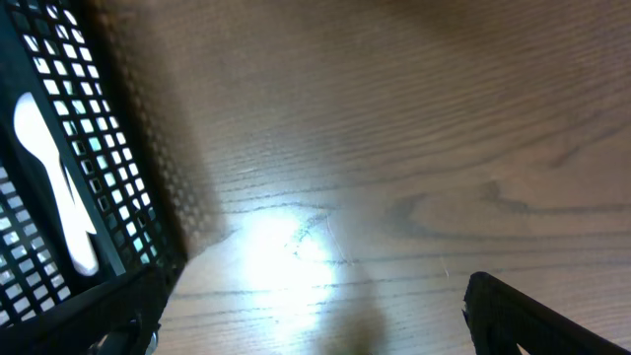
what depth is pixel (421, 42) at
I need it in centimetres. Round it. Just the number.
23
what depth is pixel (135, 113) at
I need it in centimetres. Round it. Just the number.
25
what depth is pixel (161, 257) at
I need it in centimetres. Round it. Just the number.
25
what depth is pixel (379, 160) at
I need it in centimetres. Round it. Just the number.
25
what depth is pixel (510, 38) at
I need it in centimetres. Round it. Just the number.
23
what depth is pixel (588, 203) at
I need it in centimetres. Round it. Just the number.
25
